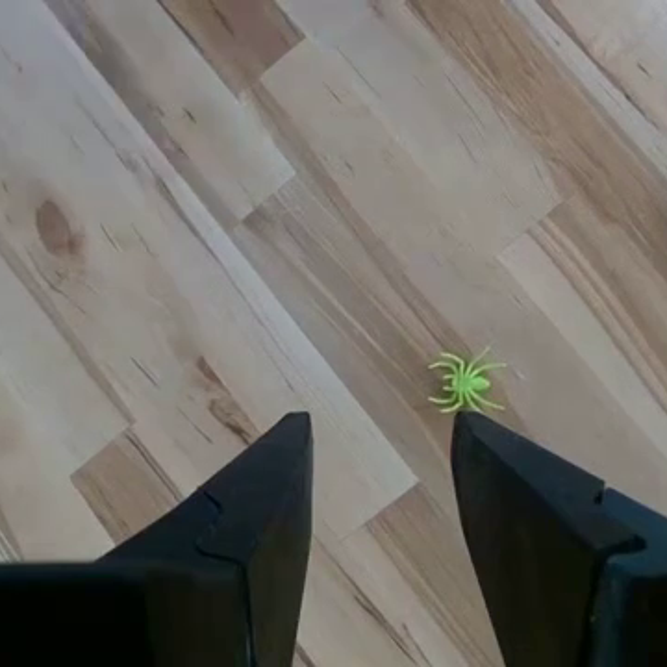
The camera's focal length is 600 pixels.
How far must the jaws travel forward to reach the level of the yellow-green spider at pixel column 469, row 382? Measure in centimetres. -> Approximately 15 centimetres.
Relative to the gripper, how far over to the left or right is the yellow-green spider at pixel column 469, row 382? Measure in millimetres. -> 50 millimetres to the right.
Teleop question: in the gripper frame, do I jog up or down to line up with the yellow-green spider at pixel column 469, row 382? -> Down.
